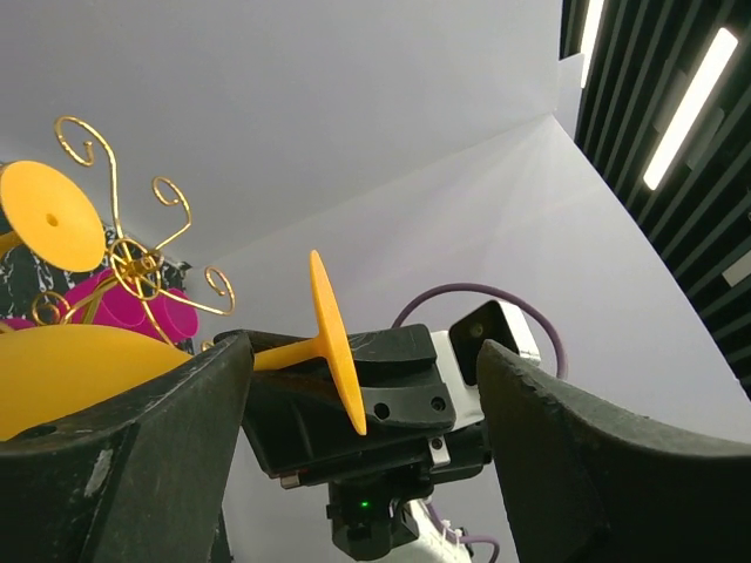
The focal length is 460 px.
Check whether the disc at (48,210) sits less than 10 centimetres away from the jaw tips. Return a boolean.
false
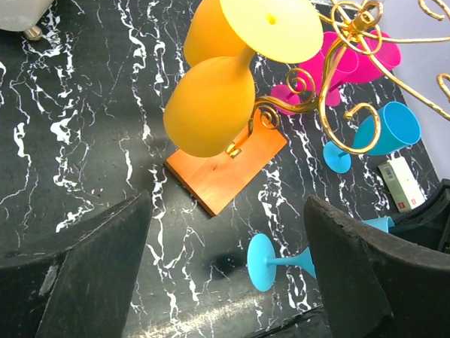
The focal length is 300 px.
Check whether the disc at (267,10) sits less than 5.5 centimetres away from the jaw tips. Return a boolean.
false
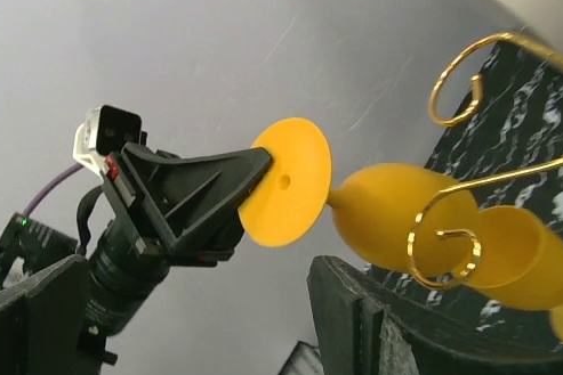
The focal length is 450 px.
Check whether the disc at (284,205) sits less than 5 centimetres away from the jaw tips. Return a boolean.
false
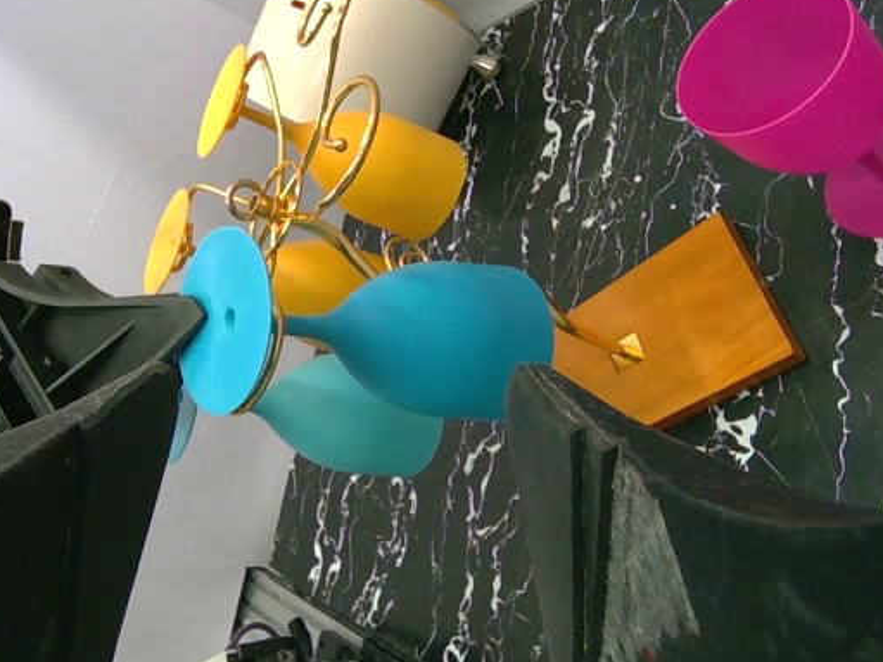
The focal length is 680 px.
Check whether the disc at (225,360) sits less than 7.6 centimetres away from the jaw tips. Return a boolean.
false
